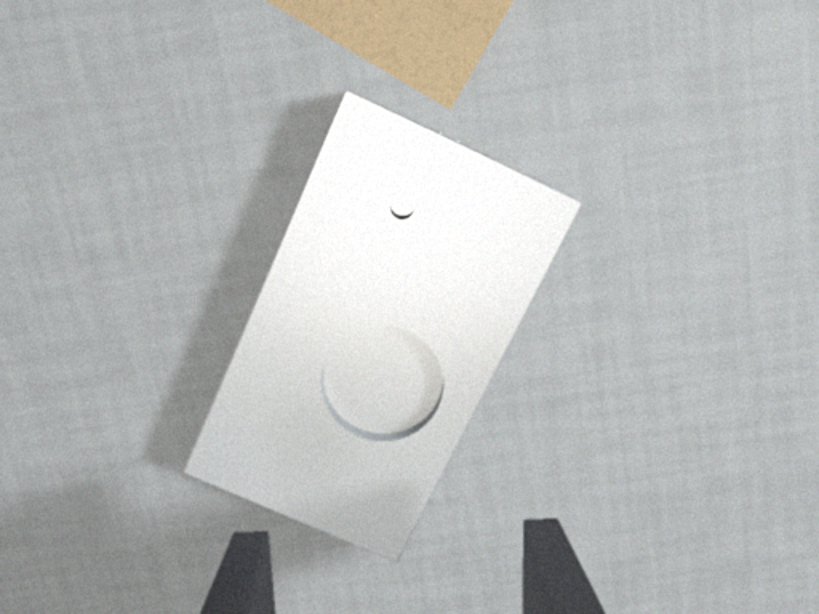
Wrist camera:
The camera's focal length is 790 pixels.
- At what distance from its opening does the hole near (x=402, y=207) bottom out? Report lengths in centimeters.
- 1.0 centimetres
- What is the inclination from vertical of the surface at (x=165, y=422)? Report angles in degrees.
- 90 deg
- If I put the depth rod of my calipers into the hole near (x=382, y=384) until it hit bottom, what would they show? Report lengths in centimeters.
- 0.4 centimetres
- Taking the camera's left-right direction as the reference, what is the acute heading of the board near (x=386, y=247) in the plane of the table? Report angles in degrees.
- 65 deg
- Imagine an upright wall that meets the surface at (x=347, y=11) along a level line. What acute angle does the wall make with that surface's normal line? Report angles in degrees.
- 11 deg
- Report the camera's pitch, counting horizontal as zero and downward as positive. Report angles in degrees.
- 76 deg
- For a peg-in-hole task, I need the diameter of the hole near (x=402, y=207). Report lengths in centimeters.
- 0.5 centimetres
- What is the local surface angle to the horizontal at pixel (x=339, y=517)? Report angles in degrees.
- 0 deg
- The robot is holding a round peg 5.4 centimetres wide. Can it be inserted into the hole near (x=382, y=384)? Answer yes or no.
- no
